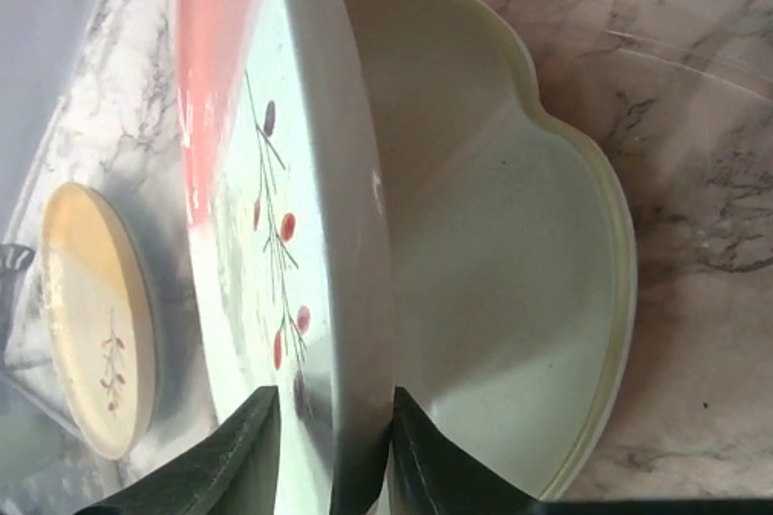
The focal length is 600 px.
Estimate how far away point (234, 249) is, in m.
0.217
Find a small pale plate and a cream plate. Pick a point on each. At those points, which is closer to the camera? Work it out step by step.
Small pale plate: at (95, 296), depth ≈ 43.7 cm
Cream plate: at (316, 143), depth ≈ 10.9 cm
Comparison: 10.9 < 43.7
Closer to the camera: cream plate
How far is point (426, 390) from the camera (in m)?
0.257
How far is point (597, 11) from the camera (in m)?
0.184
